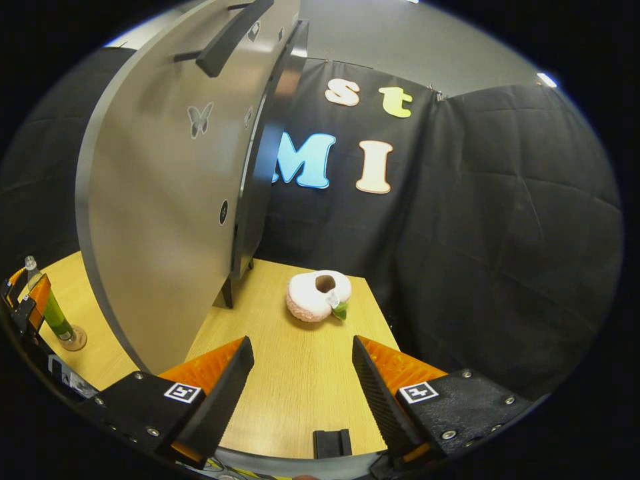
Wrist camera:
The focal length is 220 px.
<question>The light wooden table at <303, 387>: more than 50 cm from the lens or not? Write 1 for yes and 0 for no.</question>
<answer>0</answer>
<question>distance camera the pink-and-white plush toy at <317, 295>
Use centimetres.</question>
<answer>48.2 cm</answer>
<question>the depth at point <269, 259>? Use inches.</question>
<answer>35.0 in</answer>
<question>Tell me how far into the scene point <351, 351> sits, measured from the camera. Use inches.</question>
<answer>16.8 in</answer>
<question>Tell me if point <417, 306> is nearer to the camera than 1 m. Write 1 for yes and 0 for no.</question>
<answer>1</answer>
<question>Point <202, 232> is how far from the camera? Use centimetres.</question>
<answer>22.2 cm</answer>
